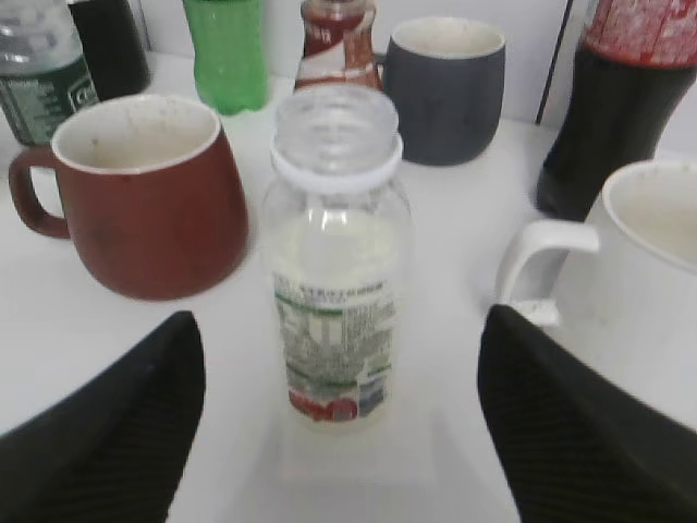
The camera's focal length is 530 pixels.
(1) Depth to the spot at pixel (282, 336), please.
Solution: 19.1 cm
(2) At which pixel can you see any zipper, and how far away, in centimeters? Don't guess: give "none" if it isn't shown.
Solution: none
